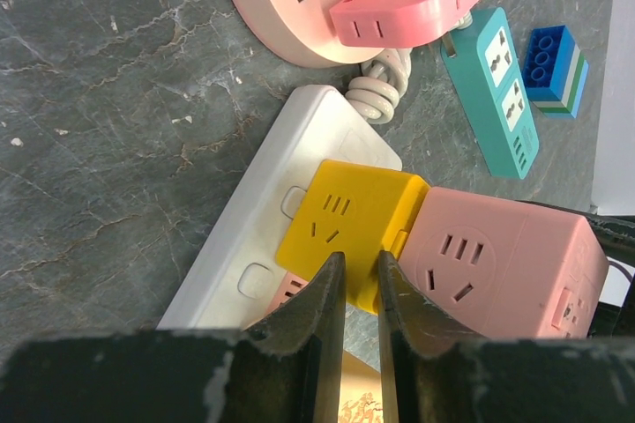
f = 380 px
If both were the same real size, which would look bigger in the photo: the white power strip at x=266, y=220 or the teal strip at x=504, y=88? the white power strip
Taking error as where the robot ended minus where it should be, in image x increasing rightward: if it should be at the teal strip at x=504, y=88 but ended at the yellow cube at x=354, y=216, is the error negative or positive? negative
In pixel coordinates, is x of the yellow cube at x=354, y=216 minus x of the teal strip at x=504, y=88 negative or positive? negative
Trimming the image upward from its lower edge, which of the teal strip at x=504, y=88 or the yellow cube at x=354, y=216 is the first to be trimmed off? the yellow cube
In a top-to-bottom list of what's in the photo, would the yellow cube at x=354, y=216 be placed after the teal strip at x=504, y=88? yes
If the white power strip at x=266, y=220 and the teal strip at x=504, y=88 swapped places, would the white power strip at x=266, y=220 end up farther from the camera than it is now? yes
